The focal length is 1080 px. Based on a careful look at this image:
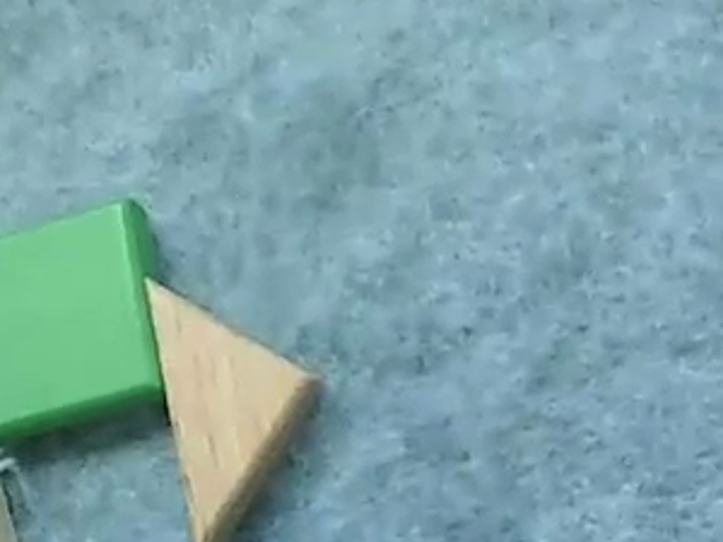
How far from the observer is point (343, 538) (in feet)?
0.588

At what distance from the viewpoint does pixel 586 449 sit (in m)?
0.172

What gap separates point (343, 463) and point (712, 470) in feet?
0.200

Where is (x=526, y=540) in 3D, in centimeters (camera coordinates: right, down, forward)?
(2.6, 4.4, 17.1)

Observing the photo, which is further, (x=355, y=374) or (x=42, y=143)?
(x=42, y=143)

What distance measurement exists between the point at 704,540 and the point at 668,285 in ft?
0.137

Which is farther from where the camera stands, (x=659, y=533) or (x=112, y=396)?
(x=112, y=396)

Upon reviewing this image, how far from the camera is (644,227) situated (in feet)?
0.584

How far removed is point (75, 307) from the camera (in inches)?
7.61

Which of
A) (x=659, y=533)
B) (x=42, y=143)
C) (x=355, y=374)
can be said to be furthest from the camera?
(x=42, y=143)

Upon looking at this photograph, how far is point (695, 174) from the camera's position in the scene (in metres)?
0.178

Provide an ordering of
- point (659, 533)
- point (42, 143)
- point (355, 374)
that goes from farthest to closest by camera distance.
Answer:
point (42, 143), point (355, 374), point (659, 533)

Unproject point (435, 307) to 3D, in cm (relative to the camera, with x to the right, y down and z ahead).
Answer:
(1.2, 0.6, 18.5)

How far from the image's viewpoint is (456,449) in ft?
0.583

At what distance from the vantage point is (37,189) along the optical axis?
0.213 metres

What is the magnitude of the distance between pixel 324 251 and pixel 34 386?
0.054 m

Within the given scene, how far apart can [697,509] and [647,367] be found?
2.4 centimetres

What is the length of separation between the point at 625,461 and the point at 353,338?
51 mm

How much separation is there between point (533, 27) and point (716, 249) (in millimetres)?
51

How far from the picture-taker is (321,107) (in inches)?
7.92

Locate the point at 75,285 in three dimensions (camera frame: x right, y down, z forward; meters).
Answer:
(-0.048, 0.003, 0.194)

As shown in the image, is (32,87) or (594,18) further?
(32,87)

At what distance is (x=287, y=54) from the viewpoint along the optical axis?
206mm
